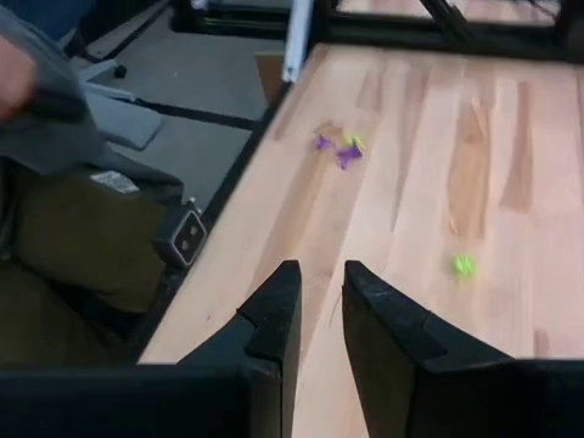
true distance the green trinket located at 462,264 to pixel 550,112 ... 26 cm
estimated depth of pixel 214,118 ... 193 cm
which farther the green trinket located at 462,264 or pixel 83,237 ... Pixel 83,237
